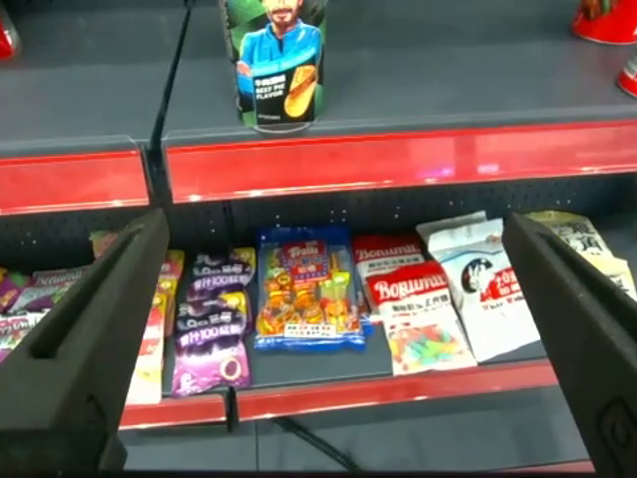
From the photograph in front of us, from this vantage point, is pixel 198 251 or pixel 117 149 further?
pixel 198 251

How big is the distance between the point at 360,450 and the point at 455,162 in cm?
78.3

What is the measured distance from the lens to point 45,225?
0.731 meters

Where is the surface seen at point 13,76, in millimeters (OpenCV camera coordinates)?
(-279, -149, 396)

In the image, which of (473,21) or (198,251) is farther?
(198,251)

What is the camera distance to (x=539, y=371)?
65.4 cm

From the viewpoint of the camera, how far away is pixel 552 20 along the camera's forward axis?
48.5 centimetres

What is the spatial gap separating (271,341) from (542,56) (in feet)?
1.559

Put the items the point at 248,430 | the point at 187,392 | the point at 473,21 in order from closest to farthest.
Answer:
the point at 473,21 → the point at 187,392 → the point at 248,430

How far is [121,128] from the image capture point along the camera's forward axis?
12.87 inches

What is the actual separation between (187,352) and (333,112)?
0.446 m

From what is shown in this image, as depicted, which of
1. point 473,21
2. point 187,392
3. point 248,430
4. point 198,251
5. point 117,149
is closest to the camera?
point 117,149

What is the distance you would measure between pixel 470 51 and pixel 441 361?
41.8 cm

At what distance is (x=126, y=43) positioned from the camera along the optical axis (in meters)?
0.446

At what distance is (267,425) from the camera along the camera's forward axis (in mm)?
953

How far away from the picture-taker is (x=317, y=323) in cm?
65.0

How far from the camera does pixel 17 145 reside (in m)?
0.311

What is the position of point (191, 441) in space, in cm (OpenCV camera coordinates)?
(-27.1, 43.3, 92.3)

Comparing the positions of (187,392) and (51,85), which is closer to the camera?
(51,85)

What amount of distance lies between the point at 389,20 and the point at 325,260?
370mm

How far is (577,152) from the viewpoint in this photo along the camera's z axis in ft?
1.112

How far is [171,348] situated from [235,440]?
1.291 ft

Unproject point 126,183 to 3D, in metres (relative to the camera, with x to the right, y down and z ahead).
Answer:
(-0.138, -0.039, 0.313)
